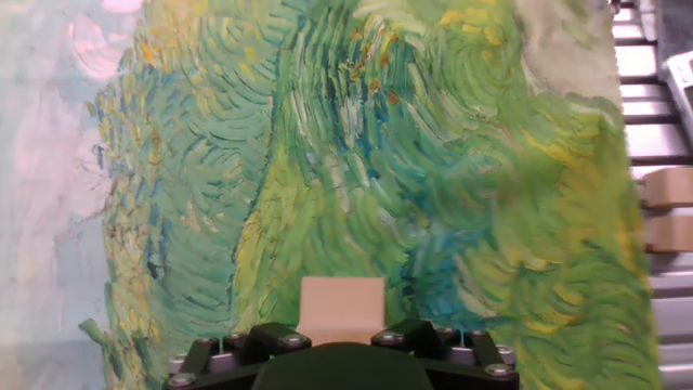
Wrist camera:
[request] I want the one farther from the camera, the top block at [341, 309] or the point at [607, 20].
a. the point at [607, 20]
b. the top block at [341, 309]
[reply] a.
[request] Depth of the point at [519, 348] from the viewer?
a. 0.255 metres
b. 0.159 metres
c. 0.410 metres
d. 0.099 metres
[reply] c.
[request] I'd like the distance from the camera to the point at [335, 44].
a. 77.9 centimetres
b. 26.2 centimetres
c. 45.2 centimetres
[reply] c.
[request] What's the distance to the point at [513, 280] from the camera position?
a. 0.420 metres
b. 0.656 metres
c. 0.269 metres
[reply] a.
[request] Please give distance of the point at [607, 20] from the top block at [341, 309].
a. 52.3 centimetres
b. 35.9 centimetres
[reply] b.
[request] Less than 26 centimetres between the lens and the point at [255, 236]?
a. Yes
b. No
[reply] b.
